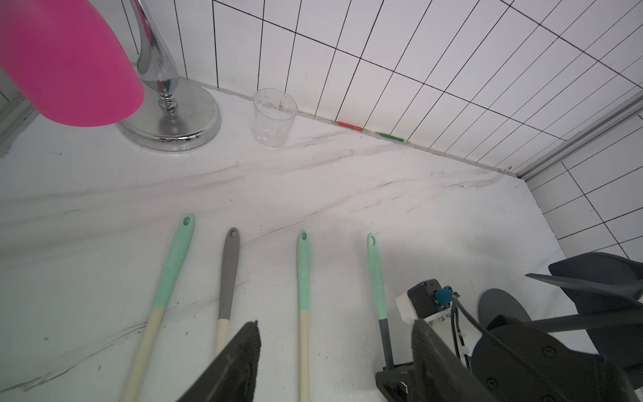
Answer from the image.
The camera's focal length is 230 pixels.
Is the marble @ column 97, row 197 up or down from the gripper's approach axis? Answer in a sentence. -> The gripper should go down.
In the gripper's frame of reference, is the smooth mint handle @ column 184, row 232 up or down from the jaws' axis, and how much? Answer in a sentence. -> It's 0.079 meters down.
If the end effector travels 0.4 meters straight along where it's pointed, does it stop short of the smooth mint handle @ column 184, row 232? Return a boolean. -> False
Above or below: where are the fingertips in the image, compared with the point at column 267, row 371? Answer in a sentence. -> In the image, the fingertips are above the point at column 267, row 371.
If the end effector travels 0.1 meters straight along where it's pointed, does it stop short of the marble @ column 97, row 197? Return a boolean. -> True
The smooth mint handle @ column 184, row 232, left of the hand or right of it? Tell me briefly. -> Confirmed: left.
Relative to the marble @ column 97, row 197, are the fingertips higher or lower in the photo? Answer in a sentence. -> In the photo, the fingertips appear lower than the marble @ column 97, row 197.
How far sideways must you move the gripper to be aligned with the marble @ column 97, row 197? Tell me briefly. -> Maybe 0.297 meters left.
